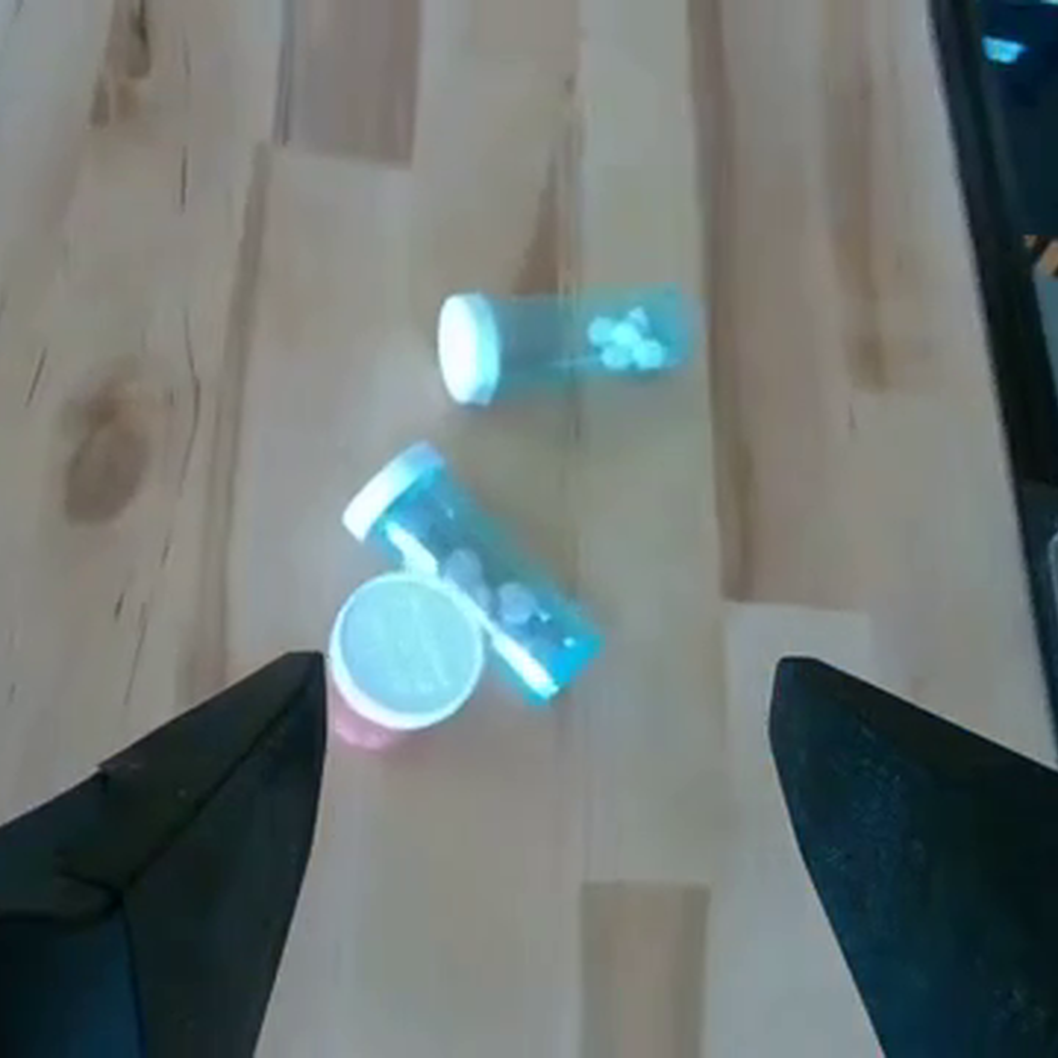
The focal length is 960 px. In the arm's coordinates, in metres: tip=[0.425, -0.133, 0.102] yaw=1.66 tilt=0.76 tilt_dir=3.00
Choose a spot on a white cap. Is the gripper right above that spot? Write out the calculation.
White cap: at (407, 636)
Going straight down, the gripper lands at: (426, 810)
Error right in the picture: about -0.013 m
Error up in the picture: about 0.022 m
Picture right, in the arm's axes = (cos(yaw), sin(yaw)) = (cos(1.66), sin(1.66)) = (-0.089, 0.996)
Picture up, in the arm's axes = (-sin(yaw), cos(yaw)) = (-0.996, -0.089)
Move = error right * picture right + error up * picture up = -0.013 * (-0.089, 0.996) + 0.022 * (-0.996, -0.089) = (-0.021, -0.015) m
New position = tip + move = (0.425, -0.133) + (-0.021, -0.015) = (0.404, -0.148) m
Length of the move = sqrt((-0.021)^2 + (-0.015)^2) = 0.026 m
Lined up (within 0.02 m)? 0.026 >= 0.02, so no
